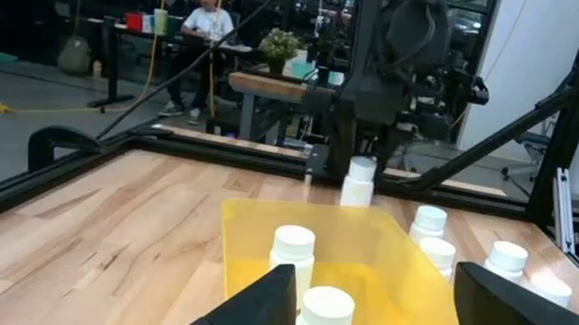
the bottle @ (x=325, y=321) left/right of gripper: Left
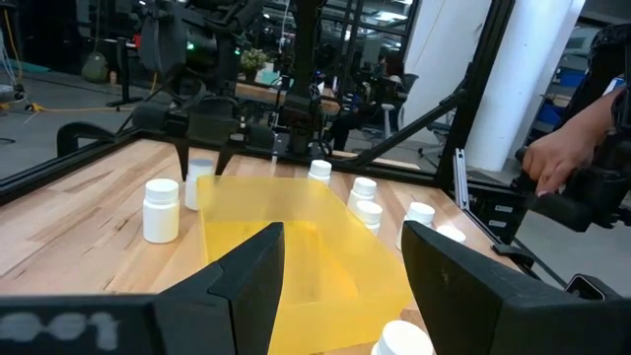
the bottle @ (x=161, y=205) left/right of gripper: Left
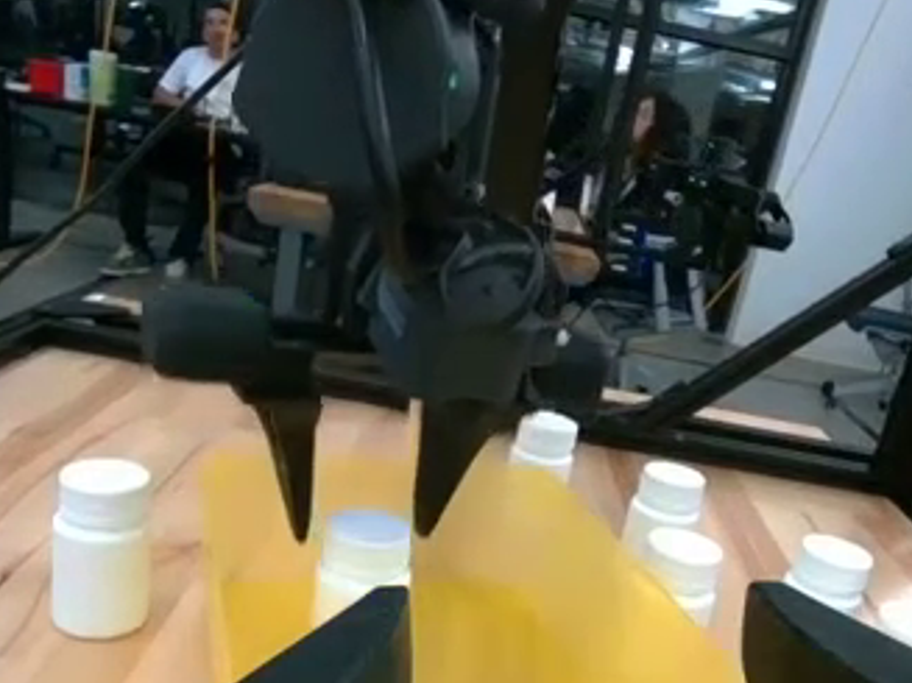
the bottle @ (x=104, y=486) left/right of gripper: Left
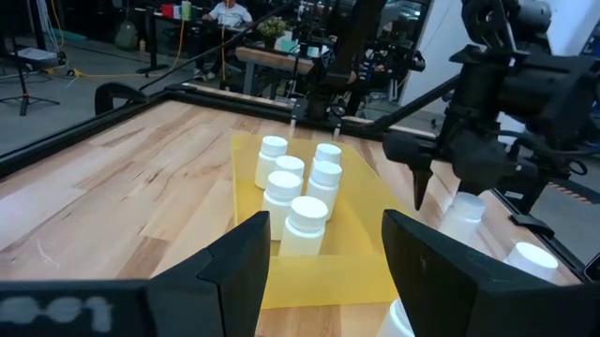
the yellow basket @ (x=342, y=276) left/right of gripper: Right
